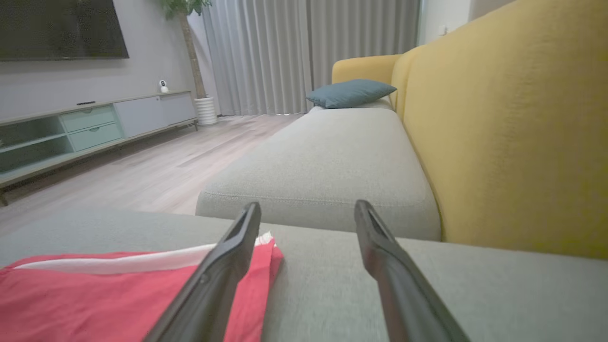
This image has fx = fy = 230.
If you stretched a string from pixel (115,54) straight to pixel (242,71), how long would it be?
176 centimeters
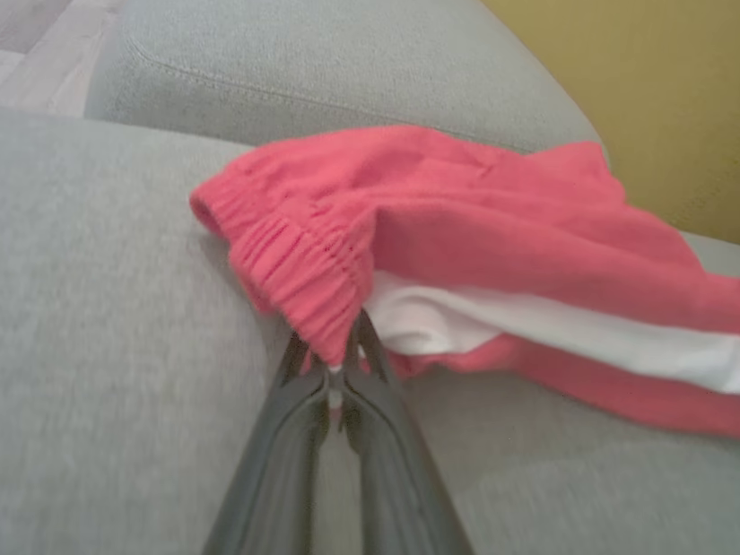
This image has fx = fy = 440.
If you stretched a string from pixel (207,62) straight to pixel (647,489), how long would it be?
39 centimeters
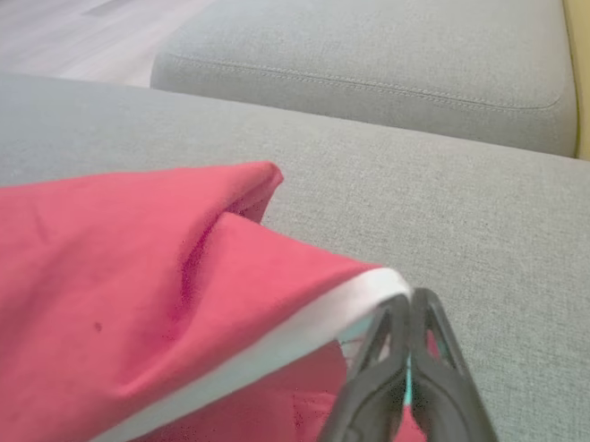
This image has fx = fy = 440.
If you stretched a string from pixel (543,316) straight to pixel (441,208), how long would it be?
10 centimeters
